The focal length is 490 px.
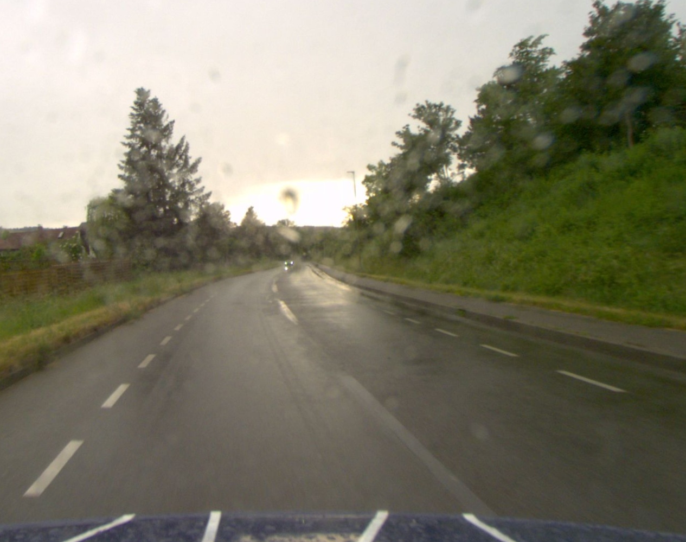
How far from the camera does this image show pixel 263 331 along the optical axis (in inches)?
443

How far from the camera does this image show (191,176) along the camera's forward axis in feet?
144

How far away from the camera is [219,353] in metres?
8.64

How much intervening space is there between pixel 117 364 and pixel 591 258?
1260cm

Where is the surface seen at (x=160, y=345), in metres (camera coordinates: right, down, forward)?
(-3.68, 1.49, 9.29)

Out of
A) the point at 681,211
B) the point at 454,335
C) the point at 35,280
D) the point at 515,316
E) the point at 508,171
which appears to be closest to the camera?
the point at 454,335

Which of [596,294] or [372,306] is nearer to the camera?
[596,294]

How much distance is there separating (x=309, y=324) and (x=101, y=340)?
517cm

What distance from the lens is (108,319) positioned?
10.9 m

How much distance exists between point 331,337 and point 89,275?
18636mm

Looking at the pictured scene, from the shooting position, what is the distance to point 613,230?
16.5 meters

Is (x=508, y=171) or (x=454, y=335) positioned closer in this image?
(x=454, y=335)

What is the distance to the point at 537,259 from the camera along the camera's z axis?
17947 millimetres

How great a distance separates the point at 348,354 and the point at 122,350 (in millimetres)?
4166

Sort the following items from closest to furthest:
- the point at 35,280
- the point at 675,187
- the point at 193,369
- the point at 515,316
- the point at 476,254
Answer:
the point at 193,369 → the point at 515,316 → the point at 675,187 → the point at 35,280 → the point at 476,254

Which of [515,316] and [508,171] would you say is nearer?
[515,316]

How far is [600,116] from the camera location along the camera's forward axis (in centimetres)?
2918

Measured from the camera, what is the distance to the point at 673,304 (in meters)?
11.4

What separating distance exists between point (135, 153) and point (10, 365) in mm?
34721

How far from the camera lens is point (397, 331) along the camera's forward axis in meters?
11.3

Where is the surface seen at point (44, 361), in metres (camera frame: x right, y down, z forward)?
(-4.48, 1.38, 6.56)

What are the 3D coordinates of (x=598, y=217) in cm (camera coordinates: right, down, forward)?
(742, -166, 1775)

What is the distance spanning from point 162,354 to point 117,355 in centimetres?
82
